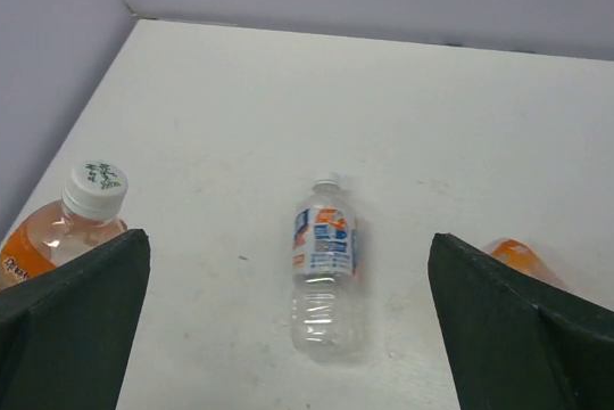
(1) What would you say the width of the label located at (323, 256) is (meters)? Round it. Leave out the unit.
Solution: 0.06
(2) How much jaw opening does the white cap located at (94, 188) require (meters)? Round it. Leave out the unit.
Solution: 0.03
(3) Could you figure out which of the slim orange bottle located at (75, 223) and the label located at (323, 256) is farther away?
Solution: label
